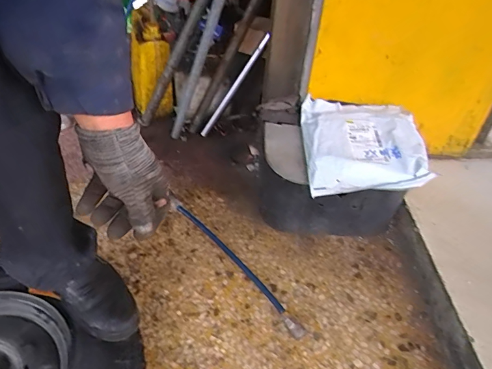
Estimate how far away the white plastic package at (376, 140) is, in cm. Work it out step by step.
Edges: (303, 147), (426, 147)
True size ~ 27.6 cm
Size in pixels = 426 - 303 = 123 px
Focal length ~ 380 px
Depth = focal length * true size / size in pixels = 380 * 27.6 / 123 = 85.3 cm
